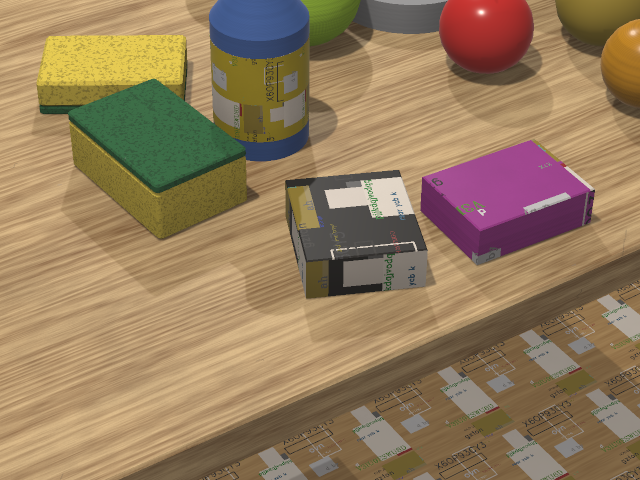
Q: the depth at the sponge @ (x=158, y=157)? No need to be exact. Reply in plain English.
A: Looks like 93 centimetres.
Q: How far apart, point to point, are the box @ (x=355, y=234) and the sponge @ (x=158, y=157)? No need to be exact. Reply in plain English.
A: Approximately 13 centimetres.
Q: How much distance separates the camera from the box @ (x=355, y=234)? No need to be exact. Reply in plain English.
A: 90 centimetres, roughly.
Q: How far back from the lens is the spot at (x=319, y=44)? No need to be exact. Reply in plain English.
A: Maybe 110 centimetres.
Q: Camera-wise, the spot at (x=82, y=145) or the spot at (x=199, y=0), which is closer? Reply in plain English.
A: The spot at (x=82, y=145), it seems.
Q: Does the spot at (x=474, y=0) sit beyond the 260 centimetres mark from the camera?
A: No.
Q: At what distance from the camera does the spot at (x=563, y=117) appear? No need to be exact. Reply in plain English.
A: It's about 104 centimetres away.
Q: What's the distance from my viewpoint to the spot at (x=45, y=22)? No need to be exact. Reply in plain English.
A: Around 114 centimetres.
